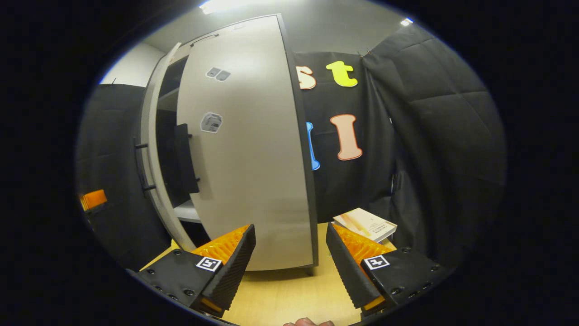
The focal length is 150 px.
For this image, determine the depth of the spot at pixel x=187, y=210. approximately 393 mm
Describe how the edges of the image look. The image has a round fisheye look, with dark black areas around its edges.
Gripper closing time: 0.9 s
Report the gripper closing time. The gripper closing time is 0.9 s.
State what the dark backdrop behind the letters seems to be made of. It seems to be made of black fabric.
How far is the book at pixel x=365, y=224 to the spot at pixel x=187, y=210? approximately 705 mm
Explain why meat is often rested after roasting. Resting lets the juices settle back through the meat so that fewer run out when it is carved.
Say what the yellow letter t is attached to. The yellow letter t is on the black curtain-like backdrop.
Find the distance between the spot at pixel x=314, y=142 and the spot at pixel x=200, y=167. approximately 610 mm
